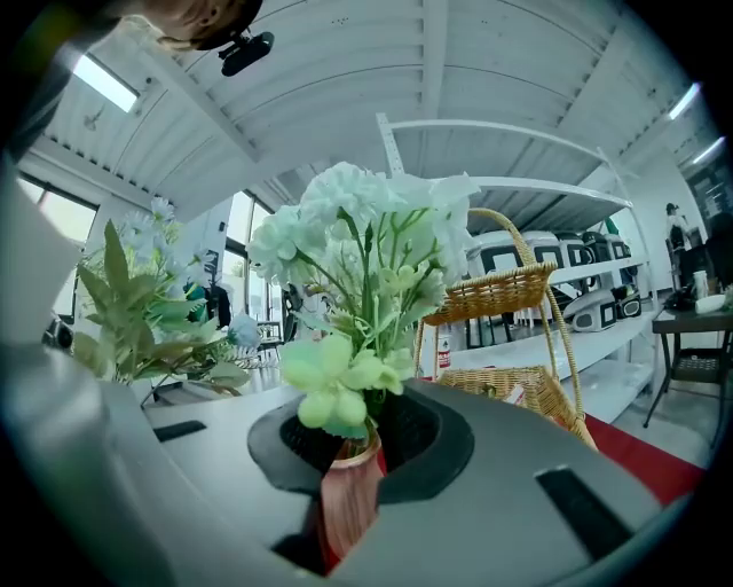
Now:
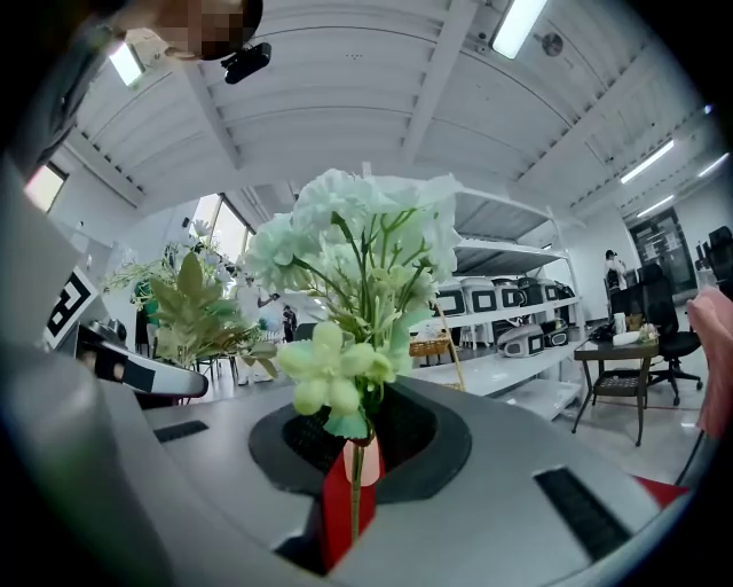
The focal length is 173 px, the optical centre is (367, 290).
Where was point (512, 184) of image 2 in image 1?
[552, 130]
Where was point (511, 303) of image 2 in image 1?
[578, 262]
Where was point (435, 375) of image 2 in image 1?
[494, 356]
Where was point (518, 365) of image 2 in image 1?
[589, 341]
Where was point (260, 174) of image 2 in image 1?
[279, 162]
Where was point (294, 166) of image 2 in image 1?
[311, 147]
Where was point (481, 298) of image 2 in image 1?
[545, 255]
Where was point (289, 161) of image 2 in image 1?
[304, 142]
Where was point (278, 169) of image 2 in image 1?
[296, 153]
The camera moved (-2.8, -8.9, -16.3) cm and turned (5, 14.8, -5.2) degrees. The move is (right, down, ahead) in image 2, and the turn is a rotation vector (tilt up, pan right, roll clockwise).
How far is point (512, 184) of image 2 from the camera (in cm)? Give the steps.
Match in image 1: (552, 130)
Lens distortion: too large to triangulate
Estimated depth ≈ 187.8 cm
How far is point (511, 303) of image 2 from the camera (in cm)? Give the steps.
Match in image 1: (578, 262)
Lens distortion: too large to triangulate
Estimated depth ≈ 111.1 cm
